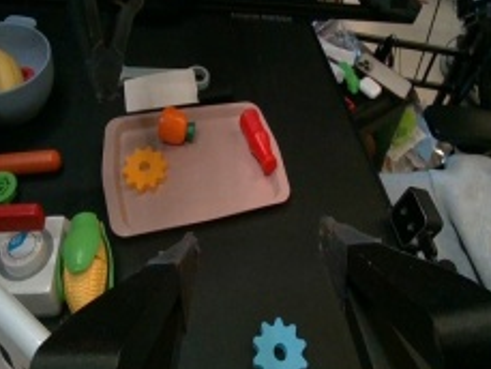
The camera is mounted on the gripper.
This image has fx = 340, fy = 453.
Can you estimate how wide the yellow gear at [146, 168] actually is?

5.3 cm

For the yellow gear at [146, 168] and the blue gear at [281, 357], which is farther from the camera?

the yellow gear

Camera-to-pink tray range?

42.1 cm

